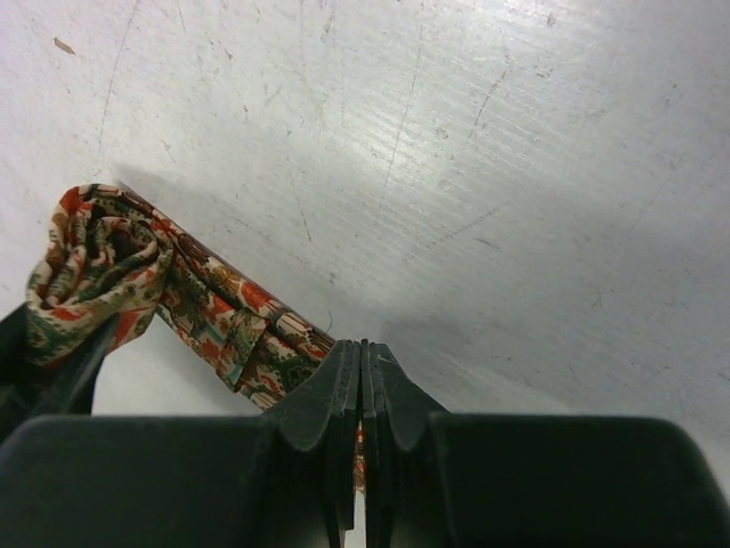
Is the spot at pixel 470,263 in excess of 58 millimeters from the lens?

yes

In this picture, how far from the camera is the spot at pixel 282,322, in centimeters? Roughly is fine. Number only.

18

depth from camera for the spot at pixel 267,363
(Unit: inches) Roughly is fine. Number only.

7

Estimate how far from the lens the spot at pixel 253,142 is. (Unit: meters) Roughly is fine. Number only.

0.15

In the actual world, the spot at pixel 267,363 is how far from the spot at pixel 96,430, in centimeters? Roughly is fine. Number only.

16

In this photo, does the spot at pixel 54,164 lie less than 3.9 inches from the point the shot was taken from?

no

